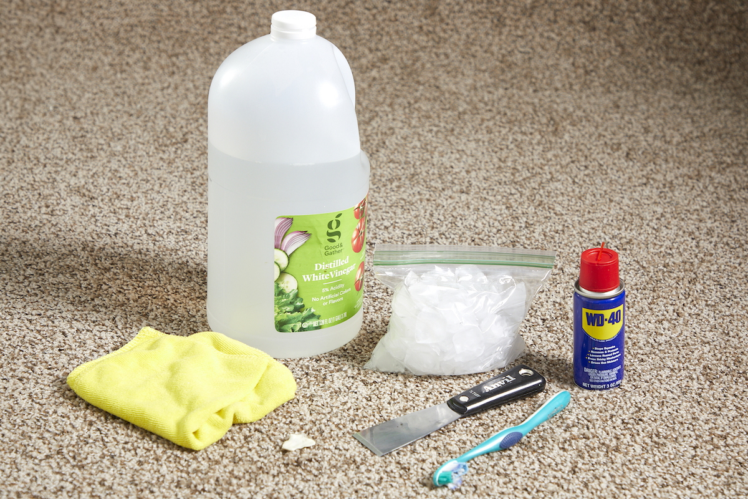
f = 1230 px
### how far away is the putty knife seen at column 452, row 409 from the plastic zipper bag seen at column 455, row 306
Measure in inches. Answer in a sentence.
I'd say 3.5 inches.

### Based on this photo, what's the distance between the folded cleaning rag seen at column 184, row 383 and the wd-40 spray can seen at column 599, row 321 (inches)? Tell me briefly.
About 13.5 inches apart.

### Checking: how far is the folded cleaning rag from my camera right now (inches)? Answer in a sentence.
That's 39.6 inches.

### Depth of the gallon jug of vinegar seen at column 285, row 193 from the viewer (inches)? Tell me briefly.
Approximately 40.2 inches.

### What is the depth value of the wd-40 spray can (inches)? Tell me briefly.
Approximately 39.7 inches.

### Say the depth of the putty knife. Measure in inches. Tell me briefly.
Around 40.0 inches.

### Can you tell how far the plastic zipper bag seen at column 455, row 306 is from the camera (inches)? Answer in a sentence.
The plastic zipper bag seen at column 455, row 306 sits about 41.3 inches away.

